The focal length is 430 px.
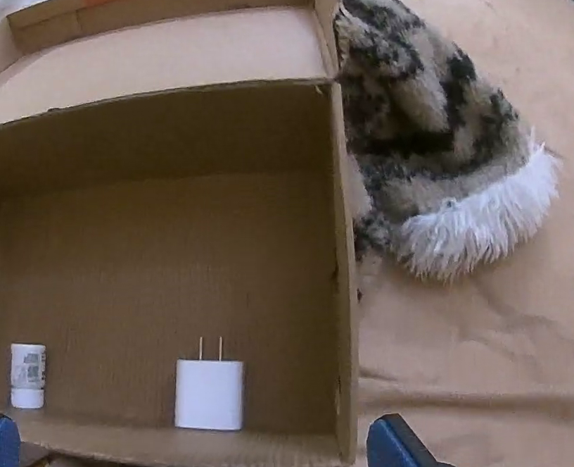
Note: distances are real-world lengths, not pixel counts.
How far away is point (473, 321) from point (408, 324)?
0.166 feet

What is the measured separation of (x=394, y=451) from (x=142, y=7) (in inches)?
14.92

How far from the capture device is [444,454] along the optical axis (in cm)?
22.7

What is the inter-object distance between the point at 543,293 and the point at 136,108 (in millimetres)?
311

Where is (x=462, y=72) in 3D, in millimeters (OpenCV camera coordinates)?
(144, -130, 310)

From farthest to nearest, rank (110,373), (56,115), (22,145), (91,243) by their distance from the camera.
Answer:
(91,243)
(110,373)
(22,145)
(56,115)

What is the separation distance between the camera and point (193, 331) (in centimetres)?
27.3

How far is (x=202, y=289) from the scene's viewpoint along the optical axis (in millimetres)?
283

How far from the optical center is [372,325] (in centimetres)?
29.0

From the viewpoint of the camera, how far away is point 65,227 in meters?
0.304

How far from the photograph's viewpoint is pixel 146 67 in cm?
24.4

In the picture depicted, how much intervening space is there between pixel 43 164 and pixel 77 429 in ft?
0.603

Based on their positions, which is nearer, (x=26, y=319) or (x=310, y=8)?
(x=26, y=319)

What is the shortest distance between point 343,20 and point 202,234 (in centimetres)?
16.9

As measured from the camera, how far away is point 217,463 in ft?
0.526

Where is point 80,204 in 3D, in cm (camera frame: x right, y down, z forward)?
(-15.8, -2.6, 30.9)

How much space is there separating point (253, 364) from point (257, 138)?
0.140 meters

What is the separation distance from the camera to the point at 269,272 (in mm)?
284

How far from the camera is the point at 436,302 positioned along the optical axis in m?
0.299

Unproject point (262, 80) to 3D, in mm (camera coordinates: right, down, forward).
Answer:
(-10, -78, 212)

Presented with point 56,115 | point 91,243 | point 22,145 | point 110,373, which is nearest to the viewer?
point 56,115

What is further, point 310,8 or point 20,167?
point 310,8

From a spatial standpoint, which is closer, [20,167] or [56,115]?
[56,115]
